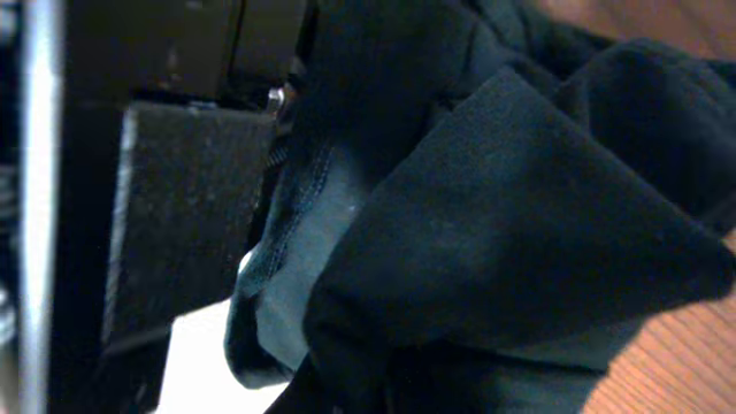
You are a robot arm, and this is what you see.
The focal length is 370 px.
Say how far the clothes near (516, 230) is from the surface at (646, 86).

About 6.6 centimetres

Which sits closer to the camera, the surface at (518, 64) or the surface at (449, 130), in this frame?

The surface at (449, 130)

What's the camera depth reading for the clothes near (516, 230)?

About 9.1 centimetres

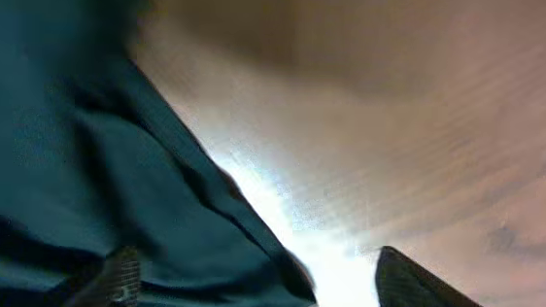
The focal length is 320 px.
Say how far the shirt near (193, 235) is from the surface at (255, 290).

About 5.1 centimetres

What's the camera depth reading for the shirt near (193, 235)?

About 17.5 centimetres

